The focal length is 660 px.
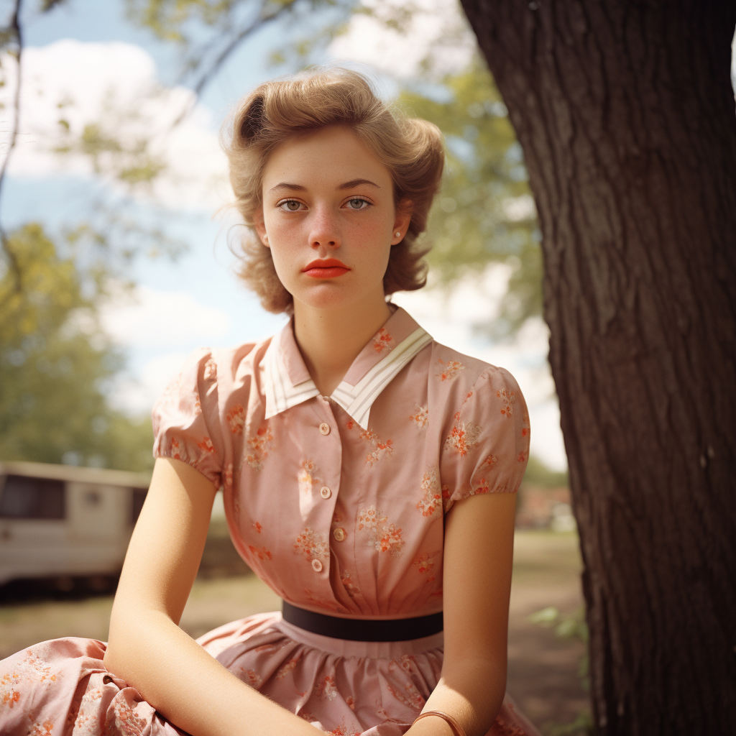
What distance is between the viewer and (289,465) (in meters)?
1.54

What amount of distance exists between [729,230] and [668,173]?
27cm

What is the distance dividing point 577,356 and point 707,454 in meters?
0.49

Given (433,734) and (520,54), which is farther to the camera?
(520,54)

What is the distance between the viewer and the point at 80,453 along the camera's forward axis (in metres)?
21.3

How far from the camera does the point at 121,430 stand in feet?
77.4

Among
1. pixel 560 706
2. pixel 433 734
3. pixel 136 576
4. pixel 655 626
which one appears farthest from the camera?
pixel 560 706

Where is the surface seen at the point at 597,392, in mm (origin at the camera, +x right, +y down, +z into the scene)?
(754, 81, 2172)

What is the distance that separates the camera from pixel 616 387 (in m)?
2.15

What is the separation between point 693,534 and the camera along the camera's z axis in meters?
2.04

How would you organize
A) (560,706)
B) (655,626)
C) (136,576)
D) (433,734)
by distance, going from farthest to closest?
(560,706) → (655,626) → (136,576) → (433,734)

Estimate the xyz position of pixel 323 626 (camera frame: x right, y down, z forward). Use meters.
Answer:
(-0.10, 0.60, 1.54)

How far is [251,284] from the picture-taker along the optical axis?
1.91m

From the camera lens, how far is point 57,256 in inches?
231

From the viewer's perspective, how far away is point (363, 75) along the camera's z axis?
5.38 ft

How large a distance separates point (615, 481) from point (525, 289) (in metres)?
8.77

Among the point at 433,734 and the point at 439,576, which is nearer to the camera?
the point at 433,734

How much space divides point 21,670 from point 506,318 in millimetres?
10686

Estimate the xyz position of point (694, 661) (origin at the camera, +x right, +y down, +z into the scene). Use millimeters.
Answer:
(1005, 903, 2035)

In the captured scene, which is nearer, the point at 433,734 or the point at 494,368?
the point at 433,734

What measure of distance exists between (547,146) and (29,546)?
7634 millimetres

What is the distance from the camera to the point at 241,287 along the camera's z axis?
1954 mm

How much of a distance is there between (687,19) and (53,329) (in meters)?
14.6
